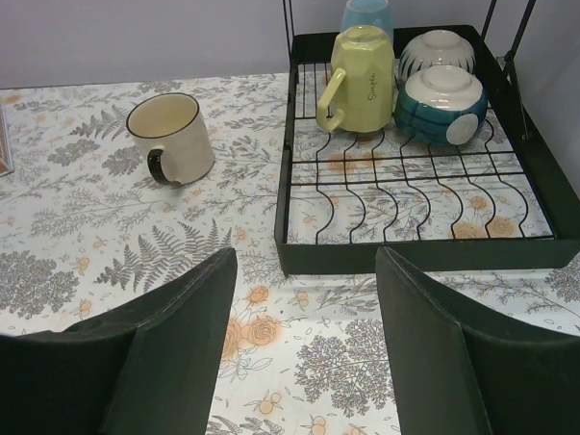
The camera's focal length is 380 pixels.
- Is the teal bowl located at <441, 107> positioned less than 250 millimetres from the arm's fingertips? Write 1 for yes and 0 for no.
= 0
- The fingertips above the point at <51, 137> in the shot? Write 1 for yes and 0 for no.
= 0
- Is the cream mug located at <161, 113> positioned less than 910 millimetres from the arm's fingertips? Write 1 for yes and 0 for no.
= 1
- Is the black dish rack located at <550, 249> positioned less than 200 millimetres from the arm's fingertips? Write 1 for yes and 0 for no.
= 0
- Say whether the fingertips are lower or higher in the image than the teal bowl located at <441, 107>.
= lower
